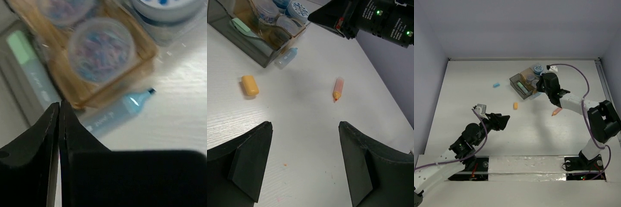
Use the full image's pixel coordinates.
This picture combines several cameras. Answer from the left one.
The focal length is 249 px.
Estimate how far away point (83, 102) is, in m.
0.200
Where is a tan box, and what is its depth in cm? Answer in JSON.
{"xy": [133, 72], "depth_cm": 19.3}
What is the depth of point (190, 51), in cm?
23.8
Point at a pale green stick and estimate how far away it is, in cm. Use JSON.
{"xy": [20, 44], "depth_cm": 28.4}
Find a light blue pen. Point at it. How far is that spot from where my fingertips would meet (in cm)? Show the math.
Where the fingertips would meet: pixel (60, 108), depth ≈ 14.9 cm
Light blue pen: pixel (122, 111), depth ≈ 24.0 cm
Ahead = object depth - fingertip depth = 24.0 - 14.9 = 9.1 cm
Right of the fingertips ≈ 5.6 cm
Down from the fingertips ≈ 1.5 cm
Total distance = √(ahead² + right² + down²) = √(9.1² + 5.6² + 1.5²) = 10.8 cm
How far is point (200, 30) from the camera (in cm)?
23.8
